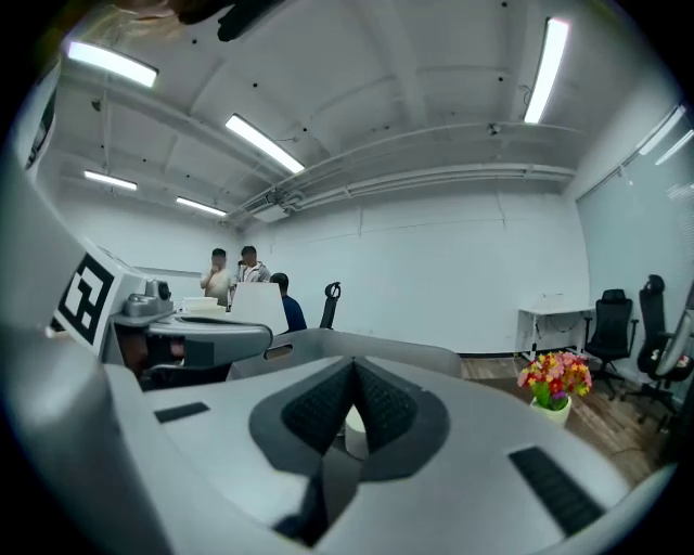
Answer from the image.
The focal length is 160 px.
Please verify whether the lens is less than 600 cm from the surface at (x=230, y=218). Yes
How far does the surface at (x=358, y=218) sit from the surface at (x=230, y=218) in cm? About 390 cm
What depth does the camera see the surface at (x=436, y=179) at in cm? About 209 cm
